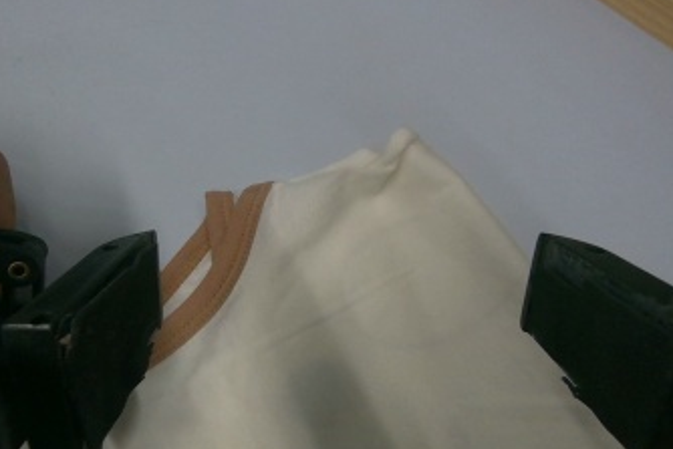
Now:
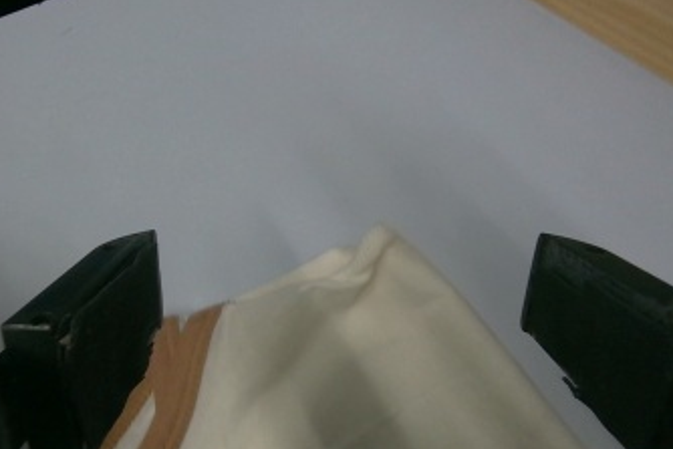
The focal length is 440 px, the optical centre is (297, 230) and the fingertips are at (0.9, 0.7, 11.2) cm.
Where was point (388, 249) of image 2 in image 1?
[410, 146]
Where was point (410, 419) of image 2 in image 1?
[421, 286]
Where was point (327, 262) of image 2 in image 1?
[358, 159]
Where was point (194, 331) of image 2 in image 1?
[248, 200]
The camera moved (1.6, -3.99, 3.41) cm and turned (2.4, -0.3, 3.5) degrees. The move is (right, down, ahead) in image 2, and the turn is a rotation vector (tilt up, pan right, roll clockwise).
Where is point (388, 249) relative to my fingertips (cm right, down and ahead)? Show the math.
In image 1: (410, 146)
Lens distortion: small
Corrected for the turn = (410, 146) rotated by (-2.4, 0.3, -3.5) degrees = (407, 158)
Disparity in y = 158 - 249 = -91 px
Pixels from centre = 158 - 230 = -72 px
Depth = (focal length * move down - pixels from centre * move ahead) / disparity = (440 * (-3.99) - (-72) * 3.41) / (-91) = (-1755.6 - (-245.52)) / (-91) = -1510.08 / (-91) = 16.6 cm
Right of the camera = (x - centre x) * depth / focal length = (388 - 297) * 16.6 / 440 = 3.4 cm
Down from the camera = (y - centre y) * depth / focal length = (249 - 230) * 16.6 / 440 = 0.7 cm
Offset = (right, down, depth) - fingertips = (3.4, 0.7, 16.6) - (0.9, 0.7, 11.2) = (2.5, 0.0, 5.4) cm
Is that point where the fingertips would close? no
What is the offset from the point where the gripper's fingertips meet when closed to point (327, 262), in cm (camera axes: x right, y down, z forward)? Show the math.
In image 1: (358, 159)
Lens distortion: small
Corrected for the turn = (358, 159) rotated by (-2.4, 0.3, -3.5) degrees = (356, 174)
Disparity in y = 174 - 262 = -88 px
Pixels from centre = 174 - 230 = -56 px
Depth = (focal length * move down - pixels from centre * move ahead) / disparity = (440 * (-3.99) - (-56) * 3.41) / (-88) = (-1755.6 - (-190.96)) / (-88) = -1564.64 / (-88) = 17.8 cm
Right of the camera = (x - centre x) * depth / focal length = (327 - 297) * 17.8 / 440 = 1.2 cm
Down from the camera = (y - centre y) * depth / focal length = (262 - 230) * 17.8 / 440 = 1.3 cm
Offset = (right, down, depth) - fingertips = (1.2, 1.3, 17.8) - (0.9, 0.7, 11.2) = (0.3, 0.6, 6.6) cm
Is that point where the fingertips would close? no
